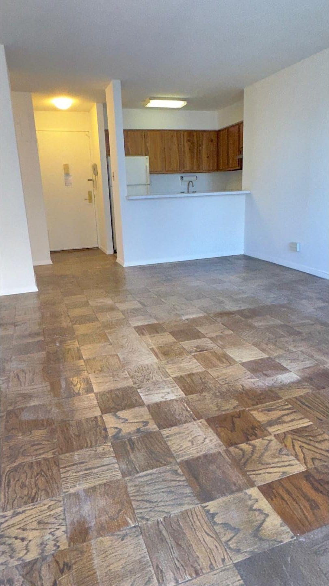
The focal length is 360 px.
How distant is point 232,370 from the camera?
2119mm

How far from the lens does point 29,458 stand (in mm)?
1469

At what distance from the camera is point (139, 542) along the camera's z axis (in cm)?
110

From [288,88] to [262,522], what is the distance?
15.0 feet

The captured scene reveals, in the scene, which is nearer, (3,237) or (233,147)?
(3,237)

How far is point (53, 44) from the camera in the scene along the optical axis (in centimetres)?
331

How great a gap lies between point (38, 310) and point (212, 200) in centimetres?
314

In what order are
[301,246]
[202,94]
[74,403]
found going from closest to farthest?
[74,403] → [301,246] → [202,94]

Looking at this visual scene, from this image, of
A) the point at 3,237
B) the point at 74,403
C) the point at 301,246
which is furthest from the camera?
the point at 301,246

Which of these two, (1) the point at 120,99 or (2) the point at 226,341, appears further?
(1) the point at 120,99

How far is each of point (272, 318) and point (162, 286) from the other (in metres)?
1.43

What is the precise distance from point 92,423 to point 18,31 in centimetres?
326

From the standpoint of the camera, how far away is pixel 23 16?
2.78 metres

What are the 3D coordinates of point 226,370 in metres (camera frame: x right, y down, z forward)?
(0.37, 0.46, 2.12)

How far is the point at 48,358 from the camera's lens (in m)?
2.35

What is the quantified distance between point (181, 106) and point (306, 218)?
9.46 feet

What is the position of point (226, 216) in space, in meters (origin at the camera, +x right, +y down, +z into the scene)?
(0.94, -1.16, 5.45)

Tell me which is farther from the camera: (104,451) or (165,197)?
(165,197)

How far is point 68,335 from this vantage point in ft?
8.88

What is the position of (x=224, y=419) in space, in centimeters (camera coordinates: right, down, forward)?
(28, 59, 167)

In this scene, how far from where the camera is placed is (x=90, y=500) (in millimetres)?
1255

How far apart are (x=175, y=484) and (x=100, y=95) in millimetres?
5268

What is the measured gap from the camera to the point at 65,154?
6336 millimetres
